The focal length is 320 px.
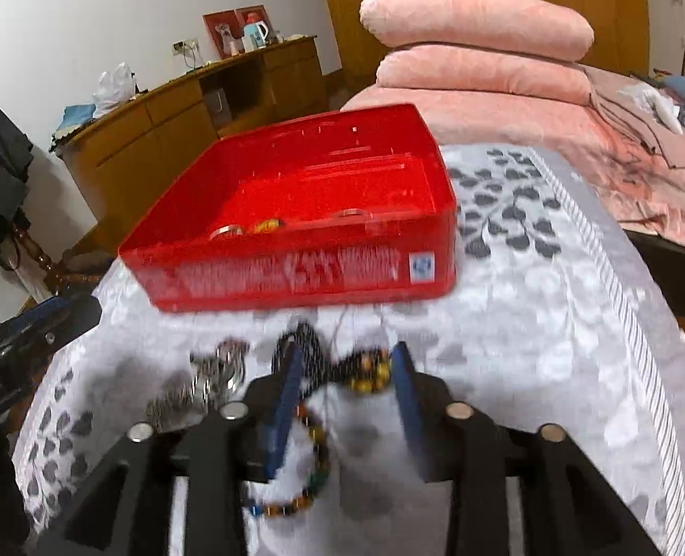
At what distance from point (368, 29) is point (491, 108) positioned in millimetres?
429

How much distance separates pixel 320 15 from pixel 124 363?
4089 millimetres

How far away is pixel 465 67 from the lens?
0.659m

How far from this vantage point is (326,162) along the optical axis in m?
0.373

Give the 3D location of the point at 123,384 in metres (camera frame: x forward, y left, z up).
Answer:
(0.197, 0.173, -0.084)

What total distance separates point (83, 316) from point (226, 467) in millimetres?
127

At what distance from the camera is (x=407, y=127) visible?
32.9 cm

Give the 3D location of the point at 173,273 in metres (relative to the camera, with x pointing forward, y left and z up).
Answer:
(0.206, 0.121, 0.003)

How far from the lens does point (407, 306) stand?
204mm

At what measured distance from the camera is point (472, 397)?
150mm

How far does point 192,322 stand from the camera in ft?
0.763

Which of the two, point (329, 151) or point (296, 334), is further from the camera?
point (329, 151)

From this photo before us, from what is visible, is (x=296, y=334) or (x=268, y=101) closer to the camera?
(x=296, y=334)

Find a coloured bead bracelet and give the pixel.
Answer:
(311, 487)

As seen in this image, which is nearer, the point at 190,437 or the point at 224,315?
the point at 190,437

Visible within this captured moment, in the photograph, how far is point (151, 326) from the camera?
239mm

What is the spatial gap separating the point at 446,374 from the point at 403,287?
60mm

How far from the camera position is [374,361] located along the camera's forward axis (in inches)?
6.26
